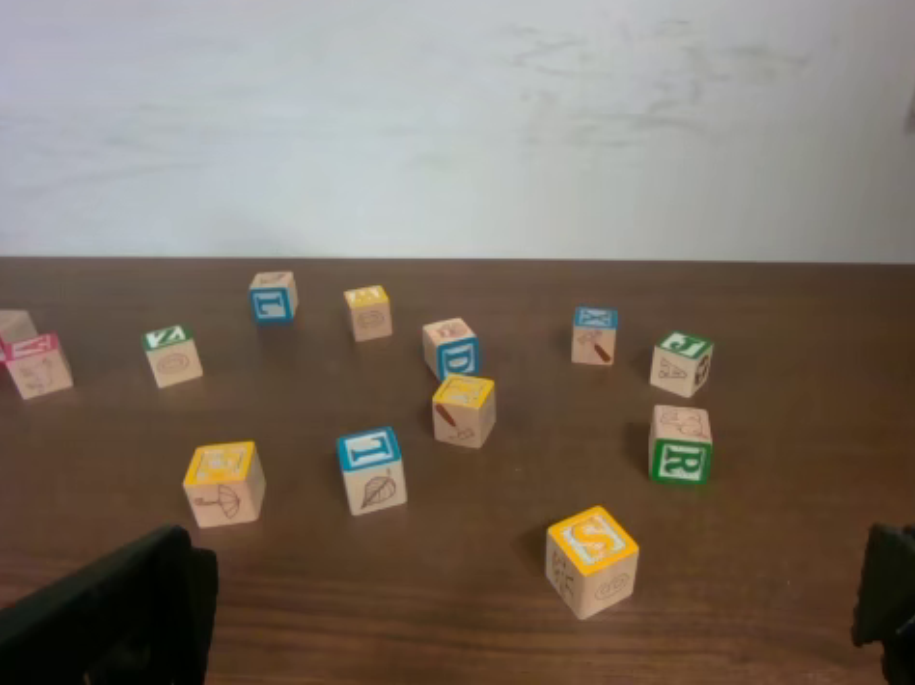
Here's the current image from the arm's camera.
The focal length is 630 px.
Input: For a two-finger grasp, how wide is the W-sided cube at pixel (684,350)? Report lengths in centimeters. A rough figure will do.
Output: about 4 centimetres
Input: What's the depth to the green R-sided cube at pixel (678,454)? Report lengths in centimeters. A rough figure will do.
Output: about 34 centimetres
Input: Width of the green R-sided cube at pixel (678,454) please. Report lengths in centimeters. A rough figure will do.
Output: about 3 centimetres
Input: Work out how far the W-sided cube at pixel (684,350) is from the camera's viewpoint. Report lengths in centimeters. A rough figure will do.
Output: about 41 centimetres
